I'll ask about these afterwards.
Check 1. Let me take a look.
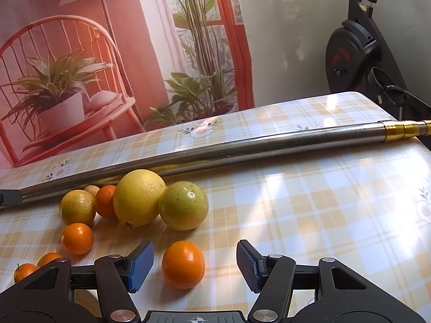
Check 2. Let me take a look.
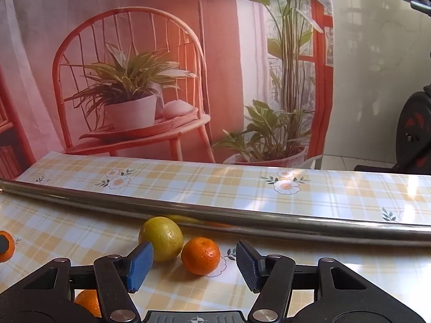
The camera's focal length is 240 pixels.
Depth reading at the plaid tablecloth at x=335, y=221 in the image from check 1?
Roughly 20.0 cm from the viewpoint.
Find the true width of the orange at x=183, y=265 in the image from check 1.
I'd put it at 3.5 cm.
